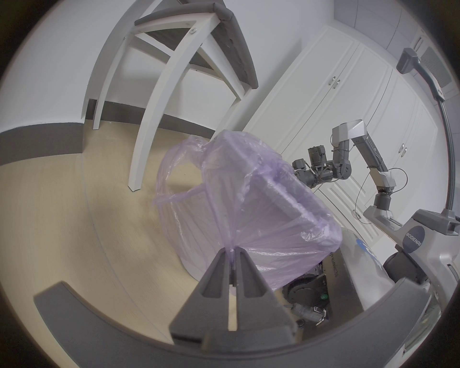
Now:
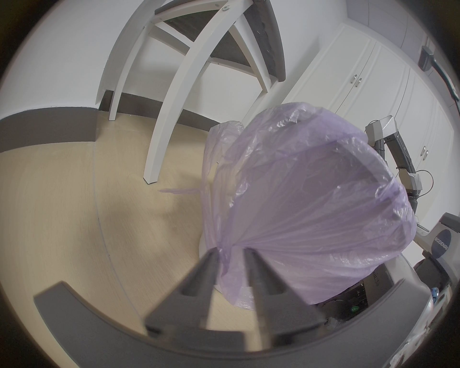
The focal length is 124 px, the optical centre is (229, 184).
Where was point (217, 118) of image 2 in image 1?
[197, 121]
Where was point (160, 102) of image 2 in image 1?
[142, 109]
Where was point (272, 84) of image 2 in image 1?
[245, 91]
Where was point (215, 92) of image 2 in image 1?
[195, 97]
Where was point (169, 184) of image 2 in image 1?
[151, 190]
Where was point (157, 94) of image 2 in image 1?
[138, 100]
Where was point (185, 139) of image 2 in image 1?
[165, 144]
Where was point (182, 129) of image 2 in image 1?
[164, 134]
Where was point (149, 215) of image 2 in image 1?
[136, 219]
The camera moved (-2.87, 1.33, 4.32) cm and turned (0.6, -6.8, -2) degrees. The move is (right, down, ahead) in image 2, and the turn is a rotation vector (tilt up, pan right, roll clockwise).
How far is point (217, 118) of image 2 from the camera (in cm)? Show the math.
Same point in image 1: (197, 121)
Lens distortion: too large to triangulate
Depth ≈ 86.3 cm
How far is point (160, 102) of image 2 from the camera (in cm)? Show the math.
Same point in image 1: (142, 109)
Lens distortion: too large to triangulate
Depth ≈ 50.5 cm
